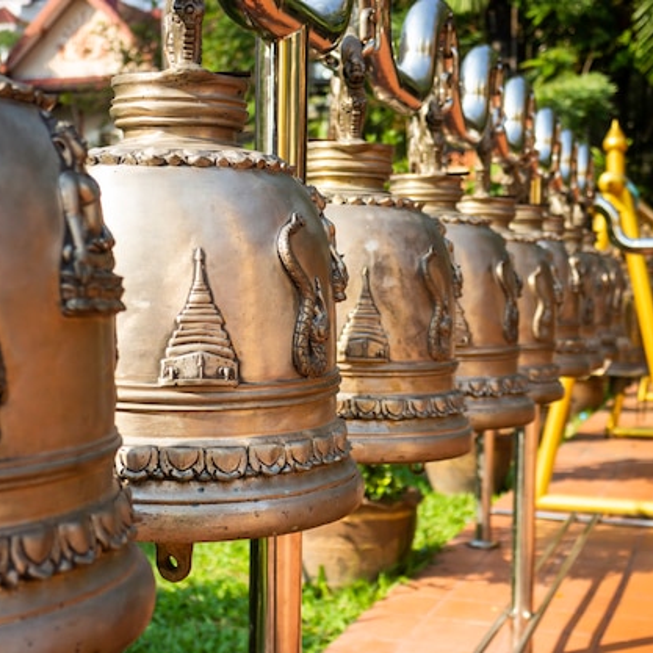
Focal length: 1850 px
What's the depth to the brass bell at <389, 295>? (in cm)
Around 235 centimeters.
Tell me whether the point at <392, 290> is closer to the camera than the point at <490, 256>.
Yes.
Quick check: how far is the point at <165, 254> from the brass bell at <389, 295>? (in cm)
Around 51 centimeters.
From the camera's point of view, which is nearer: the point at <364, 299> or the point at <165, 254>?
The point at <165, 254>.
